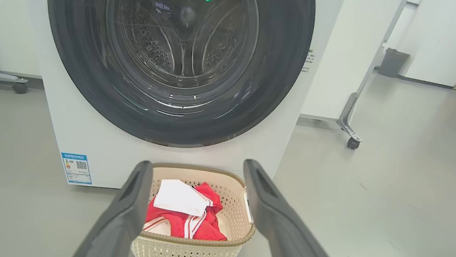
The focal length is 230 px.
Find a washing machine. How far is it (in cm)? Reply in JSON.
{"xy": [182, 40], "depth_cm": 51.4}
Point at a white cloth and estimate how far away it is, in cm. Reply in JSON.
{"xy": [180, 198], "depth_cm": 53.5}
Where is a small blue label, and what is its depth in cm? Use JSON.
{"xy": [74, 160], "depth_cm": 60.9}
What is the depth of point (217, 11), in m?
0.465
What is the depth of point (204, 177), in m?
0.625
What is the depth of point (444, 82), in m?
2.722
